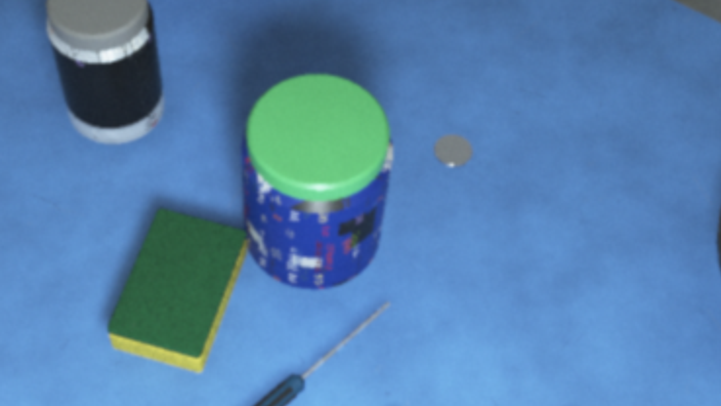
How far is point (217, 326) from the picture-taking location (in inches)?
27.74

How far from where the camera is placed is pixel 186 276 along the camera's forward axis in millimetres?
700

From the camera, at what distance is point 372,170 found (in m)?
0.645

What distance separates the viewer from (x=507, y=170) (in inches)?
31.07

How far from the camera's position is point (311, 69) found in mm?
826

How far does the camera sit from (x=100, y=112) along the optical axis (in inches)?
29.32

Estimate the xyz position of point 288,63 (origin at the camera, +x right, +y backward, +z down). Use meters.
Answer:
(-0.052, -0.828, -0.099)

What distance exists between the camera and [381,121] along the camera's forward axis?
2.167 ft

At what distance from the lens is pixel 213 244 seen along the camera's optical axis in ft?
2.338

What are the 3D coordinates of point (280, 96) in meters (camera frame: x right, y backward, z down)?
(-0.046, -0.666, -0.061)

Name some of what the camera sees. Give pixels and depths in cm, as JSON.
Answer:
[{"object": "screwdriver", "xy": [270, 405], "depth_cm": 67.3}, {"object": "jar", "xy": [106, 53], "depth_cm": 70.3}]
